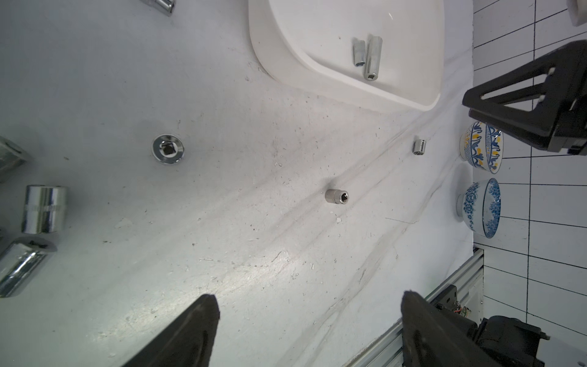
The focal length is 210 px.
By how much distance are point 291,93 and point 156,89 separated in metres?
0.117

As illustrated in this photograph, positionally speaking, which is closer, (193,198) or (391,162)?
(193,198)

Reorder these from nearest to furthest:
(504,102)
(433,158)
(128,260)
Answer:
(128,260)
(504,102)
(433,158)

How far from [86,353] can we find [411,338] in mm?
198

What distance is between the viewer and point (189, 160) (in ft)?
0.536

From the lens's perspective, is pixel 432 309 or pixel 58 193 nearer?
pixel 432 309

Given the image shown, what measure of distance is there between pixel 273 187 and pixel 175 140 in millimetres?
93

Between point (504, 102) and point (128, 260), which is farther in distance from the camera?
point (504, 102)

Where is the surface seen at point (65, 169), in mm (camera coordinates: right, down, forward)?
(-144, -8, 126)

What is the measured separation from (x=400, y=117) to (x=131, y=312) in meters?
0.382

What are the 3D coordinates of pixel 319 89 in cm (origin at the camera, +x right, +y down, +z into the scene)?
(1.8, -8.5, 19.9)

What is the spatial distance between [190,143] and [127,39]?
7.3 cm

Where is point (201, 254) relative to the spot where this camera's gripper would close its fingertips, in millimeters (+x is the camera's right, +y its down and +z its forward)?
(-83, 5, 76)

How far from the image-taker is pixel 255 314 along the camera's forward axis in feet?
0.663

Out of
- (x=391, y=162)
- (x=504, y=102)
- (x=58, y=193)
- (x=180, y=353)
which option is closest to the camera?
(x=180, y=353)

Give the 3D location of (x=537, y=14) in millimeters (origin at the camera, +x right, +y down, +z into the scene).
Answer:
(506, -339, 438)

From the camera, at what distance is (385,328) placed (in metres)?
0.331

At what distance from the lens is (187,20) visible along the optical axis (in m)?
0.158

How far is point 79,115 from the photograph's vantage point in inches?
5.03

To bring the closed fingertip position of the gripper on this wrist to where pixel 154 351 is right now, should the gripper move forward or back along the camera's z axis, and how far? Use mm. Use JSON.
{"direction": "back", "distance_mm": 33}

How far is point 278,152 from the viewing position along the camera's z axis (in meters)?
0.208

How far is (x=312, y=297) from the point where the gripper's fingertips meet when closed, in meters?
0.167

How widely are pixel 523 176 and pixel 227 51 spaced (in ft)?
2.213

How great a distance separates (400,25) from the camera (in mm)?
293

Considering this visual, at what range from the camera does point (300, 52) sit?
142mm

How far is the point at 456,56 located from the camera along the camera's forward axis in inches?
17.37

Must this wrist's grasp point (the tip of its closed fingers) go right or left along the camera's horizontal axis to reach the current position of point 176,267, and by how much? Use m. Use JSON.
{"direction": "left", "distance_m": 0.098}
